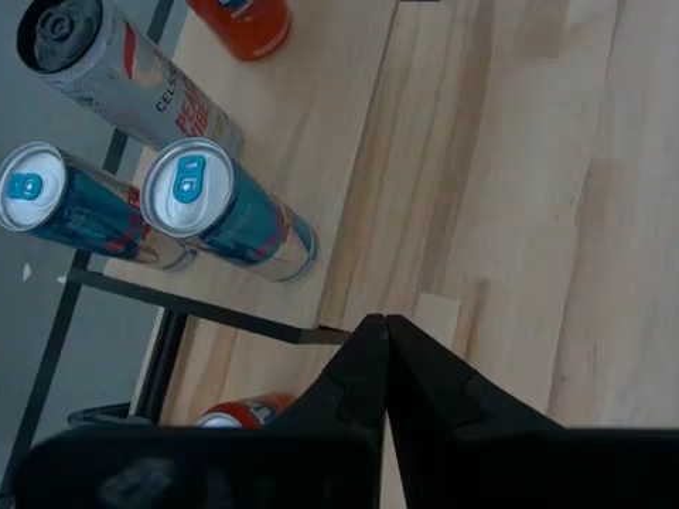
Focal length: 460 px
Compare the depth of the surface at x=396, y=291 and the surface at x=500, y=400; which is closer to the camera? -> The surface at x=500, y=400 is closest.
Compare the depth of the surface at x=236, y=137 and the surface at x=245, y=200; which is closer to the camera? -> The surface at x=245, y=200 is closest.
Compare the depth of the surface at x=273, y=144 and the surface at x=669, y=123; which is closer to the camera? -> The surface at x=273, y=144 is closest.
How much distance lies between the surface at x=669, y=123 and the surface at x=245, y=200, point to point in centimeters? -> Roughly 42.3 cm in a straight line.
